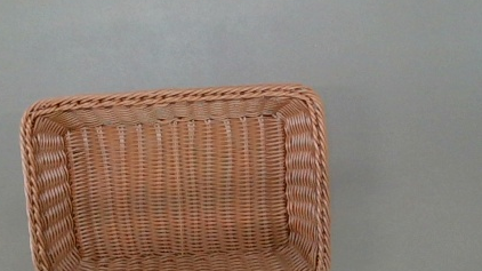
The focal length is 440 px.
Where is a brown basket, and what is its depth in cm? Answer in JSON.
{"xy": [170, 194], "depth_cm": 55.8}
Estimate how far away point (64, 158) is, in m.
0.549
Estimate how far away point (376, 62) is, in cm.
55.0
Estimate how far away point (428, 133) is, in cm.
55.9
